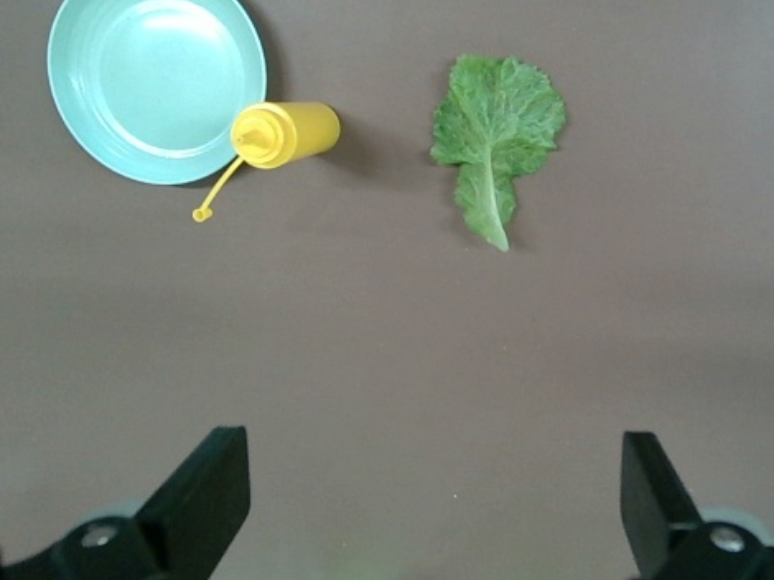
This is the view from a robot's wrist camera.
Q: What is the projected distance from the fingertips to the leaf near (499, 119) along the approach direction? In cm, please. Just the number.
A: 42.2
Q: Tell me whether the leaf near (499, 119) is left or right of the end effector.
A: right
